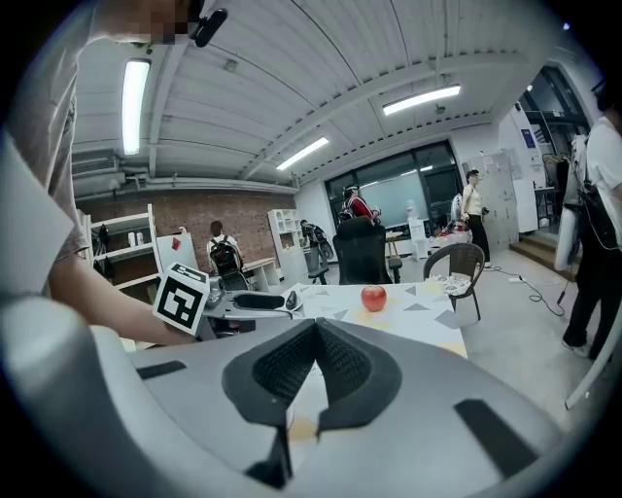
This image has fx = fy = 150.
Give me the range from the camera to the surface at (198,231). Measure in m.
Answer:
Approximately 2.444 meters.
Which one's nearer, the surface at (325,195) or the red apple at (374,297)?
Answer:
The red apple at (374,297).
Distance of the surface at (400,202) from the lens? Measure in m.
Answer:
Approximately 3.323 meters.
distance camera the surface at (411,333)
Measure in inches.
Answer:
Approximately 11.0 inches.
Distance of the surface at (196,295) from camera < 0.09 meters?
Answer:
No.
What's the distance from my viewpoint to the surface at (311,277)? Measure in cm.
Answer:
Approximately 106.4 centimeters.
